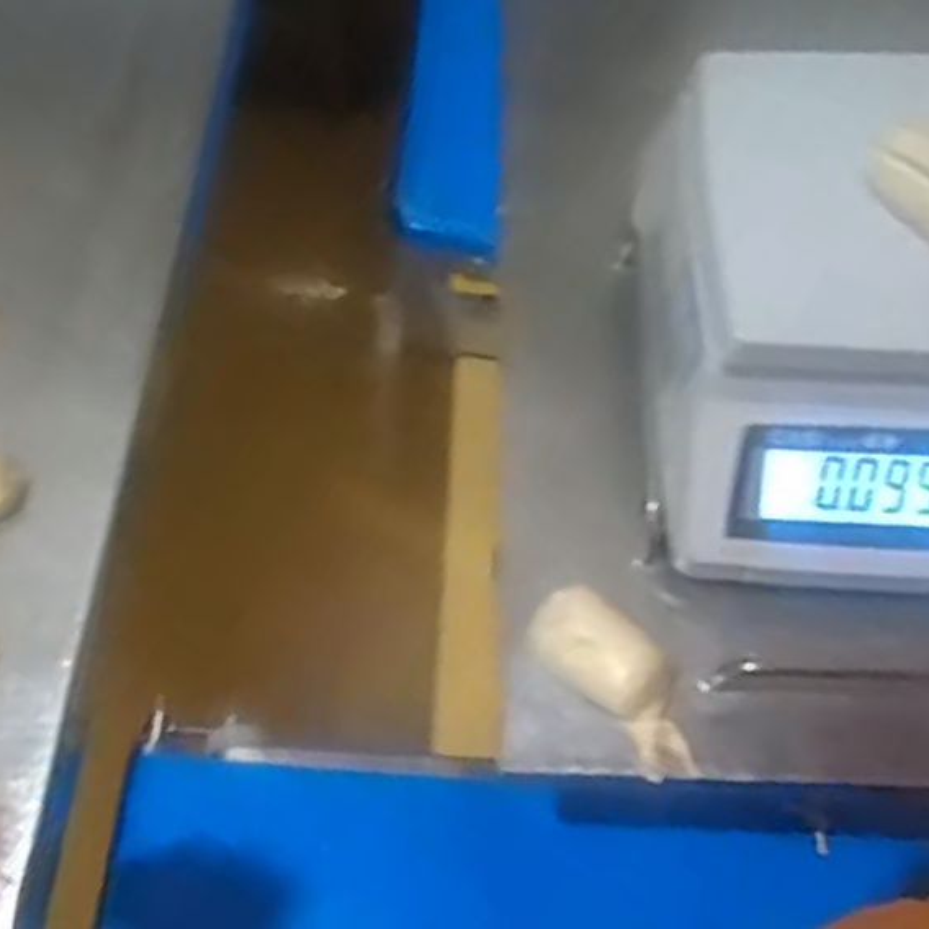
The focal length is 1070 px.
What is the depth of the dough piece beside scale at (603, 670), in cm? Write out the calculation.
Edge pixels: (540, 602), (698, 774)
Physical size ~ 11.4 cm
Apparent size = sqrt((698 - 540)**2 + (774 - 602)**2) = 234 px
Depth = focal length * physical size / apparent size = 1070 * 11.4 / 234 = 52.1 cm
